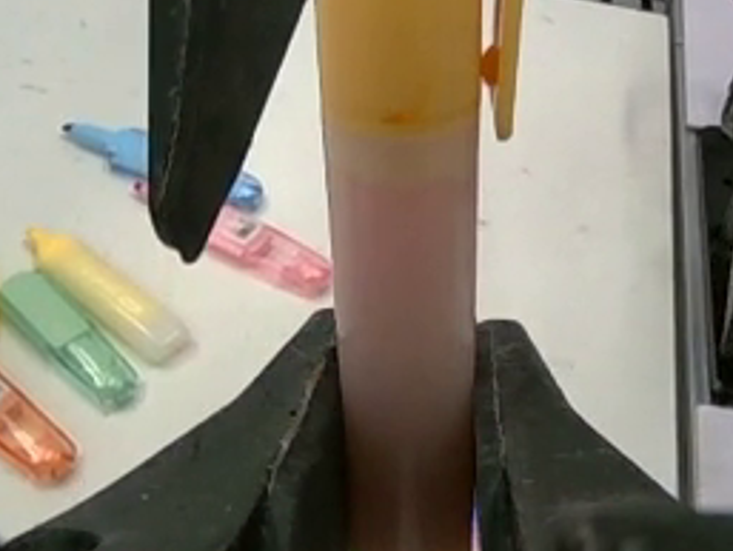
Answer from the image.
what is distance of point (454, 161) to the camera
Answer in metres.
Somewhere near 0.103 metres.
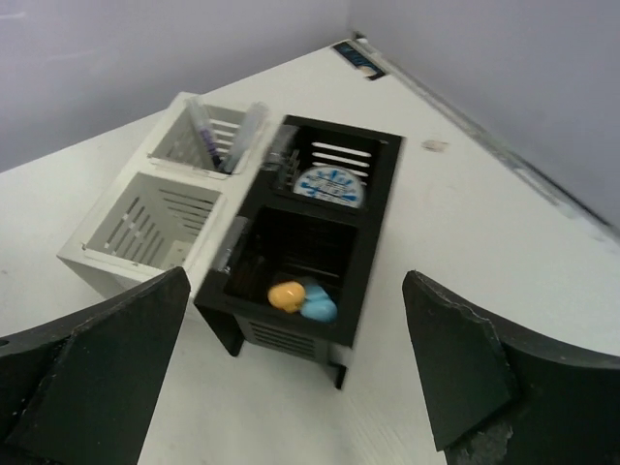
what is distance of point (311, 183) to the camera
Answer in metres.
Somewhere near 0.340 metres.
